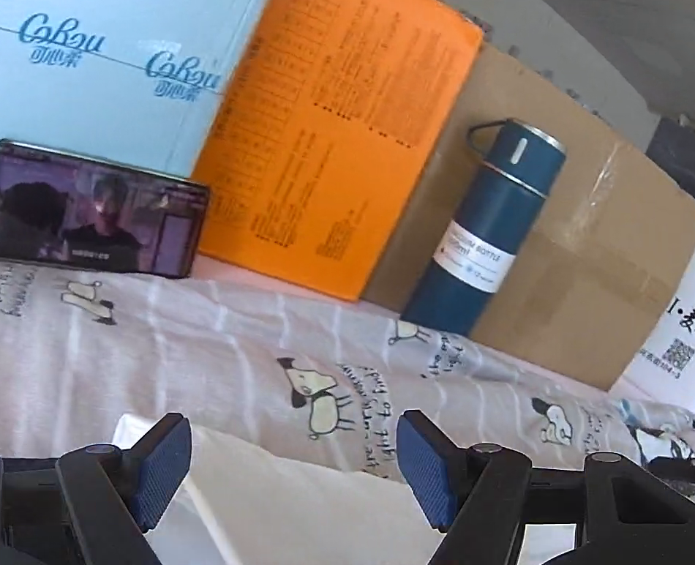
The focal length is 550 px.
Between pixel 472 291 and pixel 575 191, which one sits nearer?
pixel 472 291

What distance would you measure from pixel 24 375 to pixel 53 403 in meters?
0.020

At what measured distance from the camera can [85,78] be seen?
11.46 inches

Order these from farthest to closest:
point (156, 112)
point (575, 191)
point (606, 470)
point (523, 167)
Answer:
point (575, 191)
point (523, 167)
point (156, 112)
point (606, 470)

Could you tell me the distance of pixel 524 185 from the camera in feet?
1.404

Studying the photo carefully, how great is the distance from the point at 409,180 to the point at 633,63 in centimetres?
526.8

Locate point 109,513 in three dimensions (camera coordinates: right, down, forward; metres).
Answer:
(-0.036, 0.036, 0.073)

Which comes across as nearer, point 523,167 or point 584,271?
point 523,167

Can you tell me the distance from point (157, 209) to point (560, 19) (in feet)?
17.068

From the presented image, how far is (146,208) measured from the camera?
35.0cm

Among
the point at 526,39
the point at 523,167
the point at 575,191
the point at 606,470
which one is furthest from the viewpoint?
the point at 526,39

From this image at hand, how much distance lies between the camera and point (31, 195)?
29.0 centimetres

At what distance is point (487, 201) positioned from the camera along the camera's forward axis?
1.445 ft

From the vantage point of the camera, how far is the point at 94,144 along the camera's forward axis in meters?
0.316

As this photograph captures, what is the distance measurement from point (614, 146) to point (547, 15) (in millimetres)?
4750

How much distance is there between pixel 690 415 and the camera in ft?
2.007

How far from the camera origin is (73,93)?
29.1cm

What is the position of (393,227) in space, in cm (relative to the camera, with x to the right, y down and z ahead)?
(4.2, -5.0, 49.5)

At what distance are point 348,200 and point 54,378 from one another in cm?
31.2

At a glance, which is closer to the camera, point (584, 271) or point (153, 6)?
point (153, 6)

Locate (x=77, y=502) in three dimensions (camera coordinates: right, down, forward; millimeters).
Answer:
(-43, 36, 75)

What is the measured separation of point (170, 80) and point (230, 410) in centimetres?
21.4

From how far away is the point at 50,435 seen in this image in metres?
0.185
